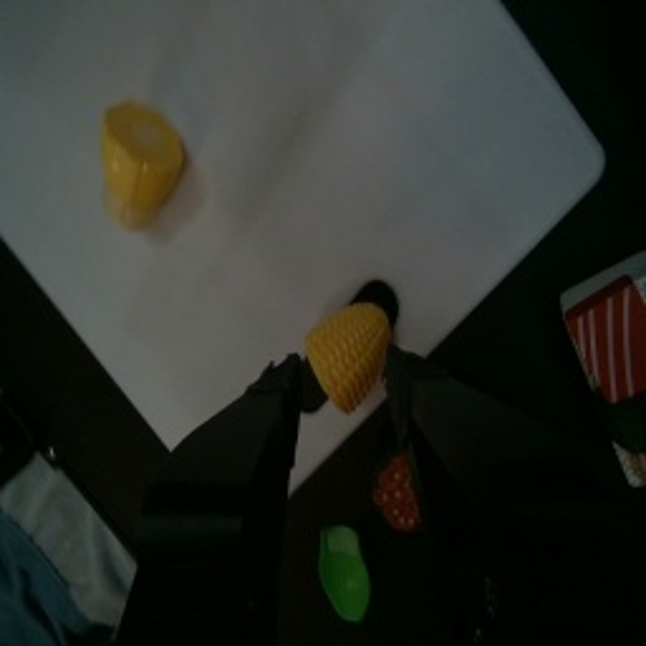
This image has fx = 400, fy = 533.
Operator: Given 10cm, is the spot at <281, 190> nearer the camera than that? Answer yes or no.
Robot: no
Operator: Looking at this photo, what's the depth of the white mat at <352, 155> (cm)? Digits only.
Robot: 20.4
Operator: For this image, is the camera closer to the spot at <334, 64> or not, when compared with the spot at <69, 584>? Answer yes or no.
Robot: yes
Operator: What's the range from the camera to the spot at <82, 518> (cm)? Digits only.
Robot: 33.8
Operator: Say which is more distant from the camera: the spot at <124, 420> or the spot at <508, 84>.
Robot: spot at <124, 420>
